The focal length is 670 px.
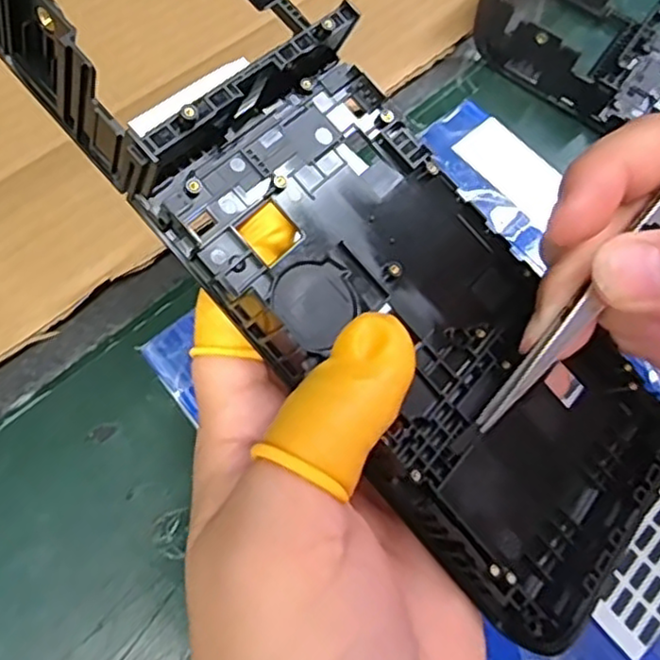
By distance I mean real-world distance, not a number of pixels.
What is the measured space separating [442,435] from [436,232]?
5.3cm

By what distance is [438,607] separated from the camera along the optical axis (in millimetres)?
166

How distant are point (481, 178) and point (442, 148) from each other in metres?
0.021

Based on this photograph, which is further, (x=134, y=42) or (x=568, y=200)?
(x=134, y=42)

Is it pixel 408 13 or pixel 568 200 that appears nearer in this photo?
pixel 568 200

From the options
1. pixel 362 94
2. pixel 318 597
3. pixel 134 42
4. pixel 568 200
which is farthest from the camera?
pixel 134 42

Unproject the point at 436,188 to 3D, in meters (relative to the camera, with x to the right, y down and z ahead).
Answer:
(0.029, -0.040, 0.186)

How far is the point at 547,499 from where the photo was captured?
18.3 centimetres

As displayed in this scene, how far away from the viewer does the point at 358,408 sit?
13.6 cm

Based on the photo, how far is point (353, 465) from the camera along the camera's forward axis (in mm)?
135

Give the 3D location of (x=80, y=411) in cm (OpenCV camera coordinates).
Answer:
(-8.9, 2.7, 24.1)

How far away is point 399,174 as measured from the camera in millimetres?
184

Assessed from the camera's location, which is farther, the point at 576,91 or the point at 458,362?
the point at 576,91

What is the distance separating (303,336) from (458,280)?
47 millimetres

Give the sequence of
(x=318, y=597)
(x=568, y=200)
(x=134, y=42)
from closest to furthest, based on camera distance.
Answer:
(x=318, y=597) → (x=568, y=200) → (x=134, y=42)

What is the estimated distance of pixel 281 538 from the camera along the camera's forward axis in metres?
0.124

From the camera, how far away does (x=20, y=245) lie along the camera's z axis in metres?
0.250

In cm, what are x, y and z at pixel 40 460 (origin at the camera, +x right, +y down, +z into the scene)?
(-9.9, 4.3, 23.3)

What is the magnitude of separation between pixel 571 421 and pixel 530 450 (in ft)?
0.055

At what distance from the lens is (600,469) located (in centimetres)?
19.1

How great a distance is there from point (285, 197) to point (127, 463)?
0.122 meters

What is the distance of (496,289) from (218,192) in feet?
0.262

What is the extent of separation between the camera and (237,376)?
6.33 inches
